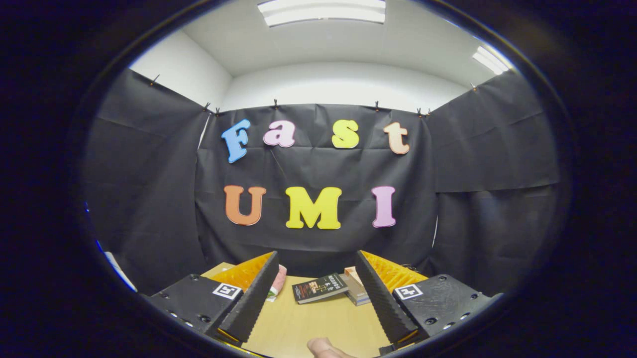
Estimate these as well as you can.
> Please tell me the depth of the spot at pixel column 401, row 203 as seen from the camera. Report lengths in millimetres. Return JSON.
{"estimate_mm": 1022}
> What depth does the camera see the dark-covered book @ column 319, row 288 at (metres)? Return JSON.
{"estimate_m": 0.597}
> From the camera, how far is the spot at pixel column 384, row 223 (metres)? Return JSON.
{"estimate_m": 0.979}
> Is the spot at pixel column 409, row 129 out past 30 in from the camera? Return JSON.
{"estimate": true}
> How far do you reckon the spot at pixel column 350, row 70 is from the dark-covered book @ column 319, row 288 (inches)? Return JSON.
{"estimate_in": 94.1}
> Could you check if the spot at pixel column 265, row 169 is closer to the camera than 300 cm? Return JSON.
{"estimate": true}
